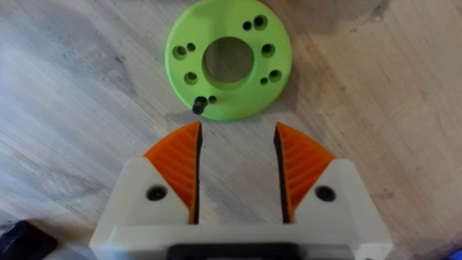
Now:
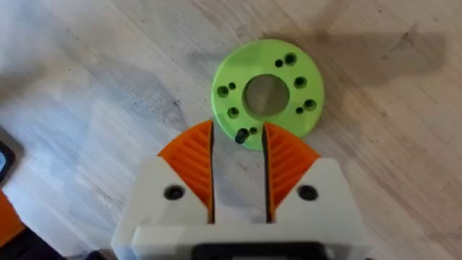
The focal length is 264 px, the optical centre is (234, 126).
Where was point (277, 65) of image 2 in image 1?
[245, 28]
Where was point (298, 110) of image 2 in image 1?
[263, 81]
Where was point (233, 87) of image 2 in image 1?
[192, 48]
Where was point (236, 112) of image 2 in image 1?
[193, 77]
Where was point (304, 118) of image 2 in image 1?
[268, 89]
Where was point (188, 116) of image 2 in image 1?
[135, 76]
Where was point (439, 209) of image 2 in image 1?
[373, 175]
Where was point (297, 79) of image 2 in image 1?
[264, 46]
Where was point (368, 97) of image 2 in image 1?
[331, 71]
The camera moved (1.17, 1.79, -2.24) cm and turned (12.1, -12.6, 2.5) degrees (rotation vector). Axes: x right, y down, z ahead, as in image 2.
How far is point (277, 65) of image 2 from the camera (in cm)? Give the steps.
Same point in image 1: (245, 28)
Lens distortion: small
With the camera's turn undone = (245, 28) rotated by (-12.1, 12.6, -2.5) degrees = (300, 84)
Parallax in x = 300 - 277 = 23 px
Pixels from centre = 300 - 234 = 66 px
Depth = (focal length * move right - pixels from centre * move ahead) / parallax = (264 * 1.17 - 66 * (-2.24)) / 23 = (308.88 - (-147.84)) / 23 = 456.72 / 23 = 19.9 cm
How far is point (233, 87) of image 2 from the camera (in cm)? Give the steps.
Same point in image 1: (192, 48)
Lens distortion: small
With the camera's turn undone = (192, 48) rotated by (-12.1, 12.6, -2.5) degrees = (249, 107)
Parallax in y = 107 - 87 = 20 px
Pixels from centre = 107 - 126 = -19 px
Depth = (focal length * move down - pixels from centre * move ahead) / parallax = (264 * 1.79 - (-19) * (-2.24)) / 20 = (472.56 - 42.56) / 20 = 430 / 20 = 21.5 cm
